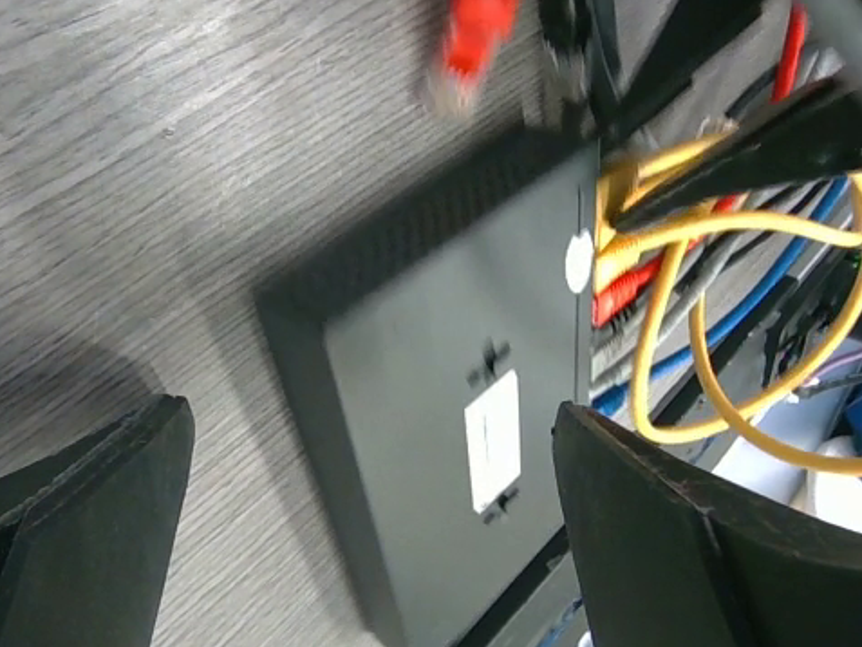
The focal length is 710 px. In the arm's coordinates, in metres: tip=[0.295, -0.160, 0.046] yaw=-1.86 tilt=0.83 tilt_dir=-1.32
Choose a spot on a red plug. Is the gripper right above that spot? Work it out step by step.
Red plug: pixel (483, 13)
Going straight down, the gripper lands at: (335, 390)
Error right in the image ≈ 0.050 m
Error up in the image ≈ 0.074 m
Image right, in the arm's axes = (cos(yaw), sin(yaw)) = (cos(-1.86), sin(-1.86)) = (-0.285, -0.958)
Image up, in the arm's axes = (-sin(yaw), cos(yaw)) = (0.958, -0.285)
Move = error right × image right + error up × image up = 0.050 × (-0.285, -0.958) + 0.074 × (0.958, -0.285) = (0.057, -0.069) m
Target = tip + move = (0.295, -0.160) + (0.057, -0.069) = (0.352, -0.229) m
Length of the move = √(0.057² + (-0.069)²) = 0.089 m
Lined up (within 0.02 m)? 0.089 ≥ 0.02, so no
